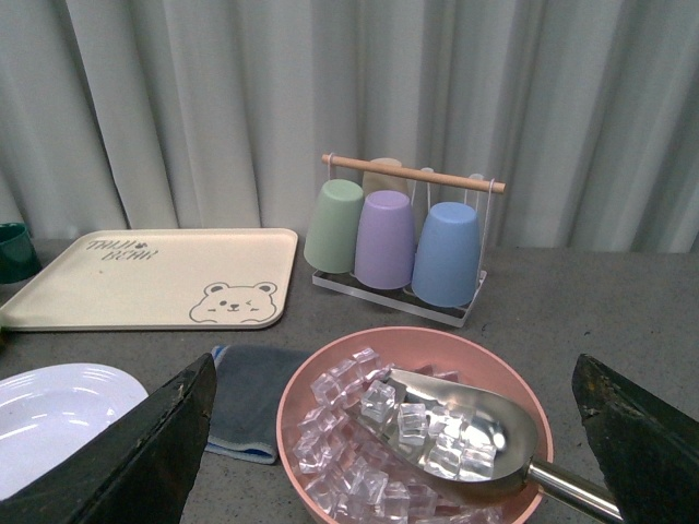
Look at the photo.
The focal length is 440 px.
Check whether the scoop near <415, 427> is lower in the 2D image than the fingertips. Yes.
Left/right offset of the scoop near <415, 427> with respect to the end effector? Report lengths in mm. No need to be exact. Right: 42 millimeters.
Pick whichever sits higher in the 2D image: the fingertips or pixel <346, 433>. The fingertips.
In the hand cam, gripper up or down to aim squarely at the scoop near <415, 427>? Down.
